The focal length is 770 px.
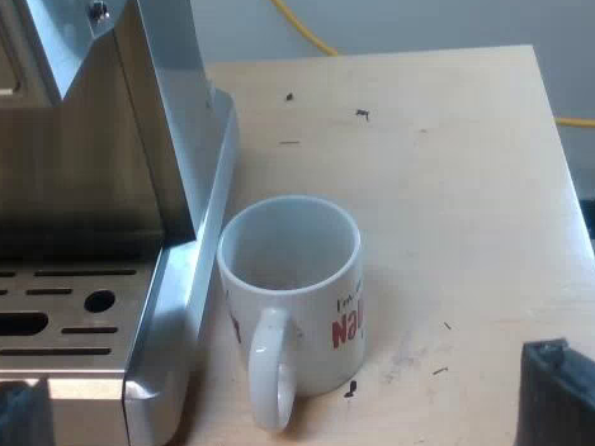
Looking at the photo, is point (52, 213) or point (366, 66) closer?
point (52, 213)

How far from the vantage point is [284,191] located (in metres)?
0.622

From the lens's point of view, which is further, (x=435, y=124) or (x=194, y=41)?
(x=435, y=124)

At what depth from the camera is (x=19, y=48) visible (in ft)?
0.975

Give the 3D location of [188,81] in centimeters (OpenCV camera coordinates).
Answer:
(-7.1, -9.2, 50.6)

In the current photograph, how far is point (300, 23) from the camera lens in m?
1.458

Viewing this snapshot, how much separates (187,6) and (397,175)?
21.7cm

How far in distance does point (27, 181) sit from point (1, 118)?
0.154 ft

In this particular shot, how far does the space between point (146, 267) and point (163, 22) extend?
0.493 feet

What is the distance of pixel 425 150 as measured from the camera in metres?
0.647

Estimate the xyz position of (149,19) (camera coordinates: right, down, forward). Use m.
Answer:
(-0.082, -0.113, 0.431)

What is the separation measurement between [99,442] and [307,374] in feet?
0.411

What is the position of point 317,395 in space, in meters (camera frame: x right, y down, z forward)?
(0.012, 0.106, 0.472)

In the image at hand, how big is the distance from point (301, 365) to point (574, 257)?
218 mm

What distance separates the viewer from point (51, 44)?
12.06 inches

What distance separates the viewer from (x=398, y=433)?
448 mm

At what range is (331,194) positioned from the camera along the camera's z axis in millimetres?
615

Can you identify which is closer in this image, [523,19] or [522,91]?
[522,91]

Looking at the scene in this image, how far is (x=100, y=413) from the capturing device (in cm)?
42.3

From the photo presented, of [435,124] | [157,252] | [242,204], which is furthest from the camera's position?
[435,124]

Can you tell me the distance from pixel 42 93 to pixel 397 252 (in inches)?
12.33

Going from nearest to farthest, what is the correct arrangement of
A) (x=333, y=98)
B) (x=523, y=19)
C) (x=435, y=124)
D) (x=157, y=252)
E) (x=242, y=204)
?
(x=157, y=252) → (x=242, y=204) → (x=435, y=124) → (x=333, y=98) → (x=523, y=19)

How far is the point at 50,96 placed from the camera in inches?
12.25
